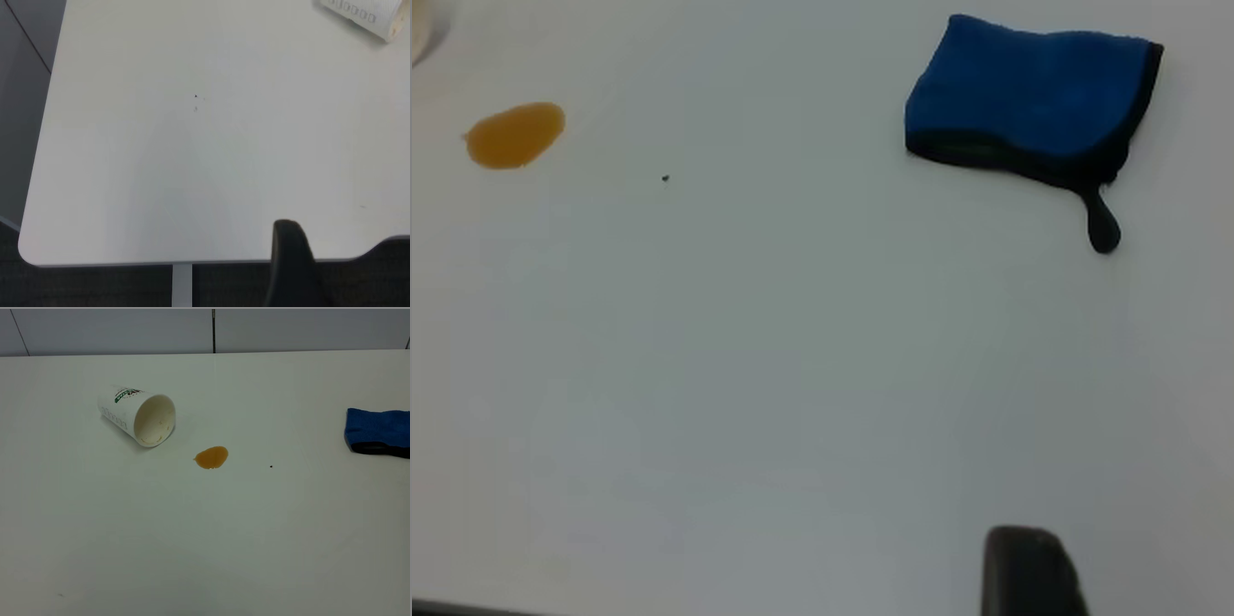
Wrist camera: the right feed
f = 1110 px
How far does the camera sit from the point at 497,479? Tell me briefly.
From the lens, the point at 497,479 is about 0.513 m away.
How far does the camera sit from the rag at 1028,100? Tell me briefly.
From the lens, the rag at 1028,100 is about 0.599 m away.
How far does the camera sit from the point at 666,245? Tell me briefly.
From the lens, the point at 666,245 is about 0.578 m away.
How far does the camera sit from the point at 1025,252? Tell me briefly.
From the lens, the point at 1025,252 is about 0.564 m away.
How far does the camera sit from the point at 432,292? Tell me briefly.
From the lens, the point at 432,292 is about 0.571 m away.
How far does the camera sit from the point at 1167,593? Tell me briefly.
From the lens, the point at 1167,593 is about 0.470 m away.
